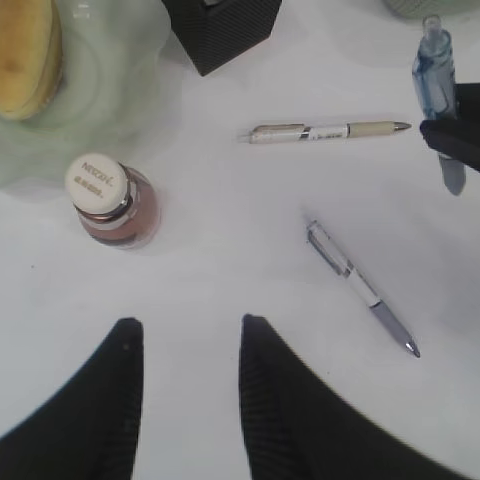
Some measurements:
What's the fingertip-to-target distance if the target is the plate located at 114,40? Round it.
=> Approximately 14 inches
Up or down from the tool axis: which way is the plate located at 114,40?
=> Up
